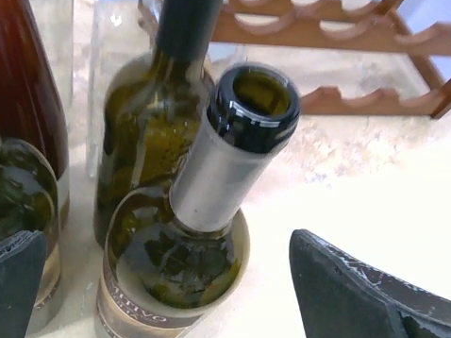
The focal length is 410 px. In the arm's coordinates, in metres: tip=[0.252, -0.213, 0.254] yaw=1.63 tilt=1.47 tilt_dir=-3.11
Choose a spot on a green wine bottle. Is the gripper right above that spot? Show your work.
Green wine bottle: at (159, 89)
Where the gripper would land: (141, 297)
Gap right in the image ≈ -0.003 m
Gap up in the image ≈ 0.101 m
Image right, in the arm's axes = (cos(yaw), sin(yaw)) = (cos(1.63), sin(1.63)) = (-0.059, 0.998)
Image up, in the arm's axes = (-sin(yaw), cos(yaw)) = (-0.998, -0.059)
Move = gap right × image right + gap up × image up = -0.003 × (-0.059, 0.998) + 0.101 × (-0.998, -0.059) = (-0.101, -0.009) m
Goal = tip + move = (0.252, -0.213) + (-0.101, -0.009) = (0.151, -0.222) m
Distance to move = √((-0.101)² + (-0.009)²) = 0.101 m
Lined up (within 0.02 m)? 0.101 ≥ 0.02, so no
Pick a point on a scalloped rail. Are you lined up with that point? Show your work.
Scalloped rail: at (296, 30)
Where the gripper would land: (141, 297)
Gap right in the image ≈ 0.147 m
Gap up in the image ≈ 0.301 m
Image right, in the arm's axes = (cos(yaw), sin(yaw)) = (cos(1.63), sin(1.63)) = (-0.059, 0.998)
Image up, in the arm's axes = (-sin(yaw), cos(yaw)) = (-0.998, -0.059)
Move = gap right × image right + gap up × image up = 0.147 × (-0.059, 0.998) + 0.301 × (-0.998, -0.059) = (-0.309, 0.129) m
Goal = tip + move = (0.252, -0.213) + (-0.309, 0.129) = (-0.057, -0.084) m
Distance to move = √((-0.309)² + 0.129²) = 0.335 m
Lined up (within 0.02 m)? 0.335 ≥ 0.02, so no
